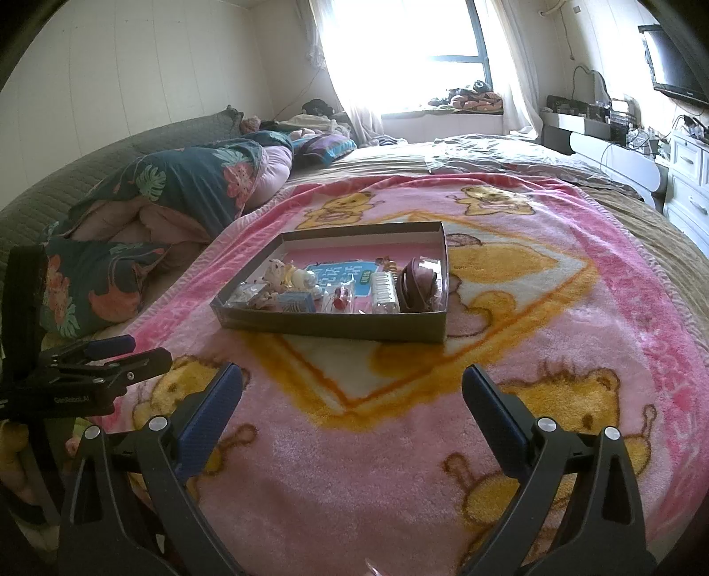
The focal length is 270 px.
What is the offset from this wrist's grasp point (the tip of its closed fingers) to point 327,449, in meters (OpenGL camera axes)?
(-0.020, -0.088, -0.059)

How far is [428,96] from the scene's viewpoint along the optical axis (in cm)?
233.8

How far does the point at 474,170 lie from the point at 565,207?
1.178 feet

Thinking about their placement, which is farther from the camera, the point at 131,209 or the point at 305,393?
the point at 131,209

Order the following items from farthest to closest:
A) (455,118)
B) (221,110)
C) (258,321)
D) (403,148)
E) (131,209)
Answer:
(455,118) > (221,110) > (403,148) > (131,209) > (258,321)

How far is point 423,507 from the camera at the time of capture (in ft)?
0.45

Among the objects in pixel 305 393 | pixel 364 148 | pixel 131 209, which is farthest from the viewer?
pixel 364 148

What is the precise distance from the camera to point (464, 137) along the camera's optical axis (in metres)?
1.47

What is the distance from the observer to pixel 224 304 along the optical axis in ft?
1.20

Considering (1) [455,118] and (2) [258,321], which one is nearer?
(2) [258,321]

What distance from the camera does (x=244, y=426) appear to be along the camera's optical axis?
212mm

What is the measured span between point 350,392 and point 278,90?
324.6cm

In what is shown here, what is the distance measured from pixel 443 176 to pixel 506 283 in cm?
50.3

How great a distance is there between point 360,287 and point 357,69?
2.88 meters

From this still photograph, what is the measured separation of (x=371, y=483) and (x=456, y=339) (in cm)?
16.6

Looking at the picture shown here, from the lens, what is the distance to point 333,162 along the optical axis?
4.441 ft

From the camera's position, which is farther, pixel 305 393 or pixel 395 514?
pixel 305 393

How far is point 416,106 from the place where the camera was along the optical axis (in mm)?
2390

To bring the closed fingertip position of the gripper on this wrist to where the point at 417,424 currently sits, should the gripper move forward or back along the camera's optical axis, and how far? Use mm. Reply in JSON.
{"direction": "forward", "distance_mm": 64}

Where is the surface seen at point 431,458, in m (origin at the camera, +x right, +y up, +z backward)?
(0.058, -0.122, -0.165)

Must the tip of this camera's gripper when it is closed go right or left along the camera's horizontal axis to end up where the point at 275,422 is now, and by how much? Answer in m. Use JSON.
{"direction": "left", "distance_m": 0.068}

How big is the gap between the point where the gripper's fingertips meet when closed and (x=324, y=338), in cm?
17.7

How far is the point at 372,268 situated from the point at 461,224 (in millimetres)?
215

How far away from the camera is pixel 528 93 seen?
1659 mm

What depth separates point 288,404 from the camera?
0.755ft

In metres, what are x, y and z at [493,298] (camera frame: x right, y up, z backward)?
(0.172, -0.009, -0.299)

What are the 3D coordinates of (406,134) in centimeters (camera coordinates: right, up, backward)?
(56.7, 163.6, -248.0)
